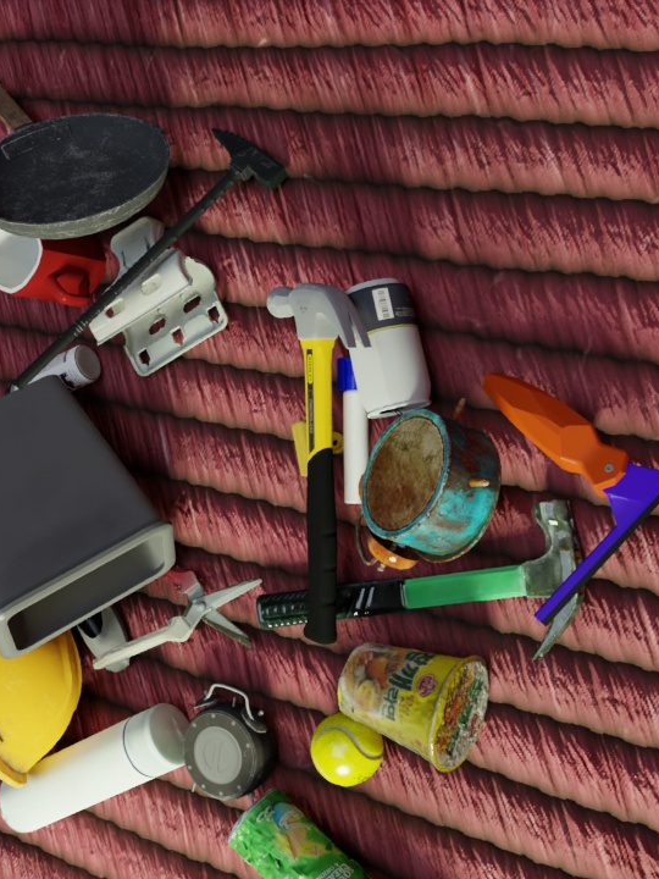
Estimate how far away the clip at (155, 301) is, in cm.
111.4
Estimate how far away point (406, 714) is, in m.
0.921
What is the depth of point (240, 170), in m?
1.056
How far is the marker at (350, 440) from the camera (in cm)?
103.0
